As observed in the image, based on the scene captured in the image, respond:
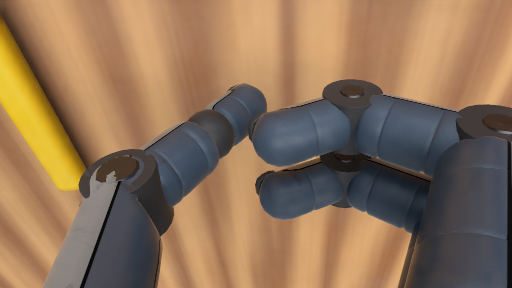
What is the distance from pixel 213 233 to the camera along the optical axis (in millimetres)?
283

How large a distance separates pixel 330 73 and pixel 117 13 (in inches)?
4.92

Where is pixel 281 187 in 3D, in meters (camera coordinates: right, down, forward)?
(0.008, 0.013, 0.093)

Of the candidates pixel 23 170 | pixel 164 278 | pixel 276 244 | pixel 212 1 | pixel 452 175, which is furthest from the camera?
pixel 164 278

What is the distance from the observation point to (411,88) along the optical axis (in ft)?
0.661

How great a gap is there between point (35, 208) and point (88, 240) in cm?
24.0

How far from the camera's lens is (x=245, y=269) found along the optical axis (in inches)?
12.60

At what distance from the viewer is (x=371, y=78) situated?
0.196m

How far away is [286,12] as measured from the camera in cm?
17.0

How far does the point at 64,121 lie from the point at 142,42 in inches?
3.16

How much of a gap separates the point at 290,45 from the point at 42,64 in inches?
5.68

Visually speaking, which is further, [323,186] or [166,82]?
[166,82]

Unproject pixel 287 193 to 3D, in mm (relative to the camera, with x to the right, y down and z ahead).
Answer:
(9, 15, 93)

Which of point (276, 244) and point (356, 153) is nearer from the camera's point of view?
point (356, 153)

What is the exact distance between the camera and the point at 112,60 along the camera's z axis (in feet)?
0.598

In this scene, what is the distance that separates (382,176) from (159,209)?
0.210 ft

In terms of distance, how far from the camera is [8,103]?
0.176m

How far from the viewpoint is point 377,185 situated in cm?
9.1

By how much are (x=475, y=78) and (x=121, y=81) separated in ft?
0.726

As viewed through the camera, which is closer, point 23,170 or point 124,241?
point 124,241

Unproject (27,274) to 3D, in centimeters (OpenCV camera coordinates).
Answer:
(-22.6, 12.9, 31.0)

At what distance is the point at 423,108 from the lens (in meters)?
0.075

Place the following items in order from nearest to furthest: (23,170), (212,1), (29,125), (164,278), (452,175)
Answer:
(452,175) < (212,1) < (29,125) < (23,170) < (164,278)
